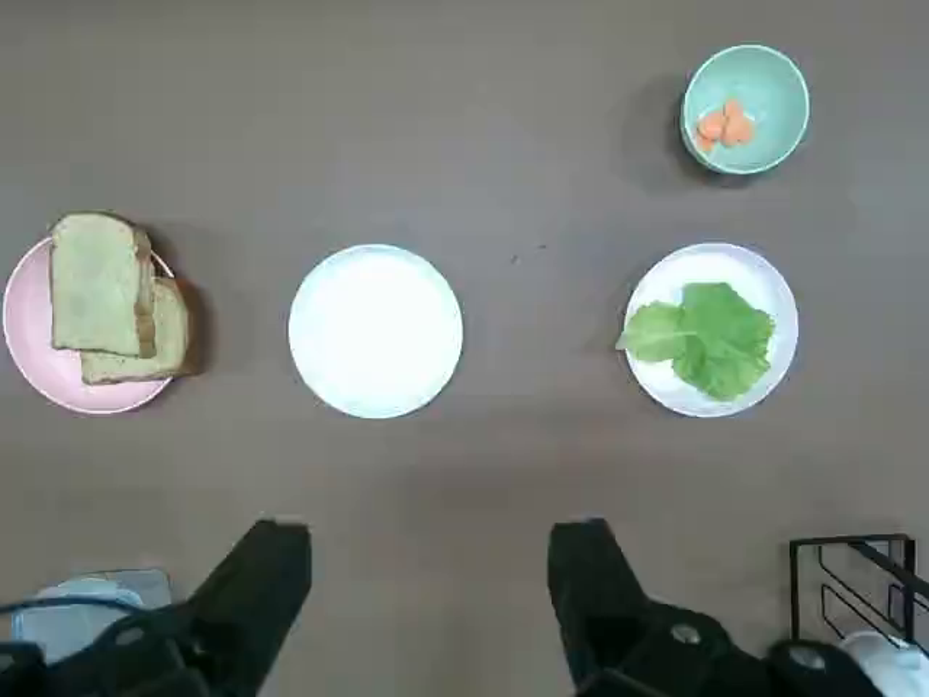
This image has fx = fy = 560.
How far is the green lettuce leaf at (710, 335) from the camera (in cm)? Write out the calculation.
Physical size ≈ 14.3 cm
Edges: (651, 304), (769, 367)
Size in pixels = √((769 - 651)² + (367 - 304)²) = 134 px
Distance from the camera = focal length × physical size / size in pixels = 560 × 14.3 / 134 = 59.8 cm
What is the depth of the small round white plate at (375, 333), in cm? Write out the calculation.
Physical size ≈ 18.5 cm
Edges: (375, 244), (375, 417)
Size in pixels = 417 - 244 = 173 px
Distance from the camera = focal length × physical size / size in pixels = 560 × 18.5 / 173 = 59.9 cm
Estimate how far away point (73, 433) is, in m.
0.632
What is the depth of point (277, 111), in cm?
59.6
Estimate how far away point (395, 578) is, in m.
0.641
